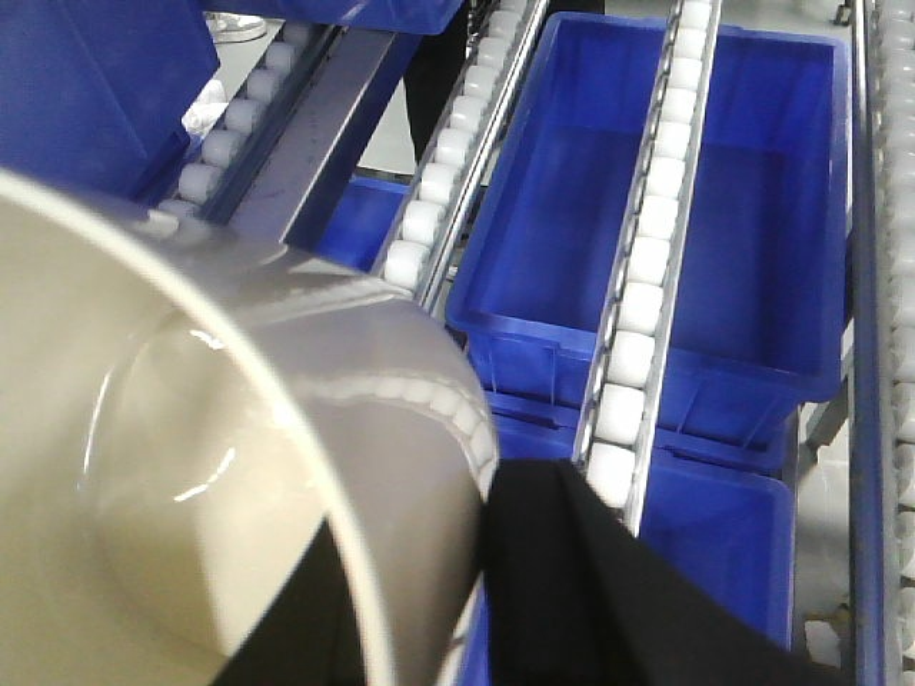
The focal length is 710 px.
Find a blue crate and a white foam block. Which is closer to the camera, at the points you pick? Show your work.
Blue crate: at (758, 325), depth ≈ 78.6 cm
White foam block: at (611, 465), depth ≈ 37.1 cm
Depths: 37.1 < 78.6
Closer: white foam block
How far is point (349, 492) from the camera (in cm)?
7.1
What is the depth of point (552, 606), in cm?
8.3
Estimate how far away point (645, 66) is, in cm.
86.9
